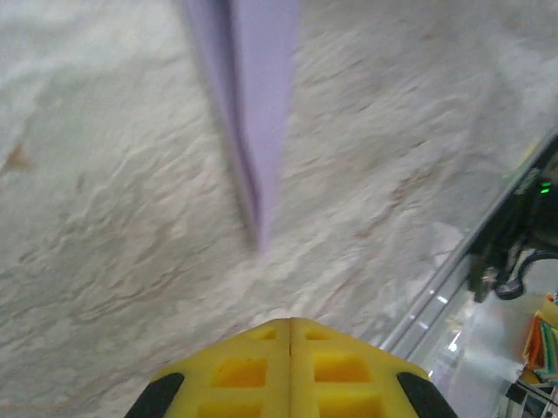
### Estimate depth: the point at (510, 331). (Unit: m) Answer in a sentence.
The estimated depth of the point at (510, 331) from the camera is 0.482 metres.

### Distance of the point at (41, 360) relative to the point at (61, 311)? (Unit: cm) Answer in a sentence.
The point at (41, 360) lies at a distance from the point at (61, 311) of about 1.3 centimetres.

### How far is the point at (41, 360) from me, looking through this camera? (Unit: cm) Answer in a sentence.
Measured from the camera, the point at (41, 360) is 7.8 centimetres away.

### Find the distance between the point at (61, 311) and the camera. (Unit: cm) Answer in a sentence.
The point at (61, 311) appears at a camera distance of 7.8 centimetres.

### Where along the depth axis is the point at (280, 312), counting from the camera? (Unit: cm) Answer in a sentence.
The z-distance from the camera to the point at (280, 312) is 13.1 centimetres.

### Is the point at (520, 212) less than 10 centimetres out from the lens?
no

